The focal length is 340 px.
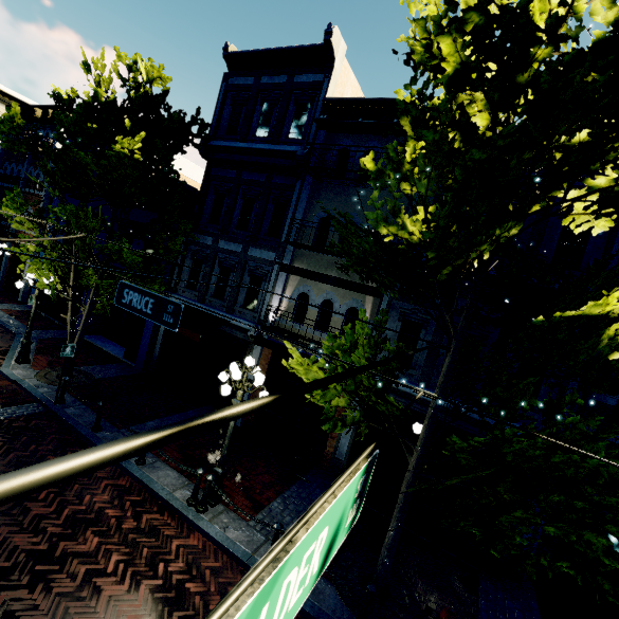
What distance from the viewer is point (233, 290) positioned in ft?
44.0

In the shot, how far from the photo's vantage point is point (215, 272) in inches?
556

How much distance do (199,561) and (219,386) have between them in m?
7.11

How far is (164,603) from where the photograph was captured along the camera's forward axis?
5.88 meters

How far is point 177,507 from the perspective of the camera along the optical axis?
786cm

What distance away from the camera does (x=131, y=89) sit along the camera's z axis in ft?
34.2

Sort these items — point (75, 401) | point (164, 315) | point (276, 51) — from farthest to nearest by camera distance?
point (276, 51) → point (75, 401) → point (164, 315)

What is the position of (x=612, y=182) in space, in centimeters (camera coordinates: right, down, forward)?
(377, -159, 420)

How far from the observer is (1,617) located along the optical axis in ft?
16.5

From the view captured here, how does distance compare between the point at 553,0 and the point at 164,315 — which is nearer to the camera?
the point at 553,0

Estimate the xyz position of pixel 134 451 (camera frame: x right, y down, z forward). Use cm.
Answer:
(-23, 18, 45)

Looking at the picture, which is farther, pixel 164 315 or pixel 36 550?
pixel 36 550

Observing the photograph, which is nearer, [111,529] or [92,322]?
[111,529]

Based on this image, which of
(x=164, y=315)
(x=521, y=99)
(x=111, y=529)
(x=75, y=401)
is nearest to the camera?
(x=521, y=99)

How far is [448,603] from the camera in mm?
7398

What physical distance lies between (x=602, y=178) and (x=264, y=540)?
8.91m

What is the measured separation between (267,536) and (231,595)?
8.23 m

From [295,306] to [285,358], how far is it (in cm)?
193

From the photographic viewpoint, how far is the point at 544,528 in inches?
162

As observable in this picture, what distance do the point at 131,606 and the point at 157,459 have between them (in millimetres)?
3962

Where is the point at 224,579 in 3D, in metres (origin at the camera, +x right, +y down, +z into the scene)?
(-1.63, 5.18, 6.62)

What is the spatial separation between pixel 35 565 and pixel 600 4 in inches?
413

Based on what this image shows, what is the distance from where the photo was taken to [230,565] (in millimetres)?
6952
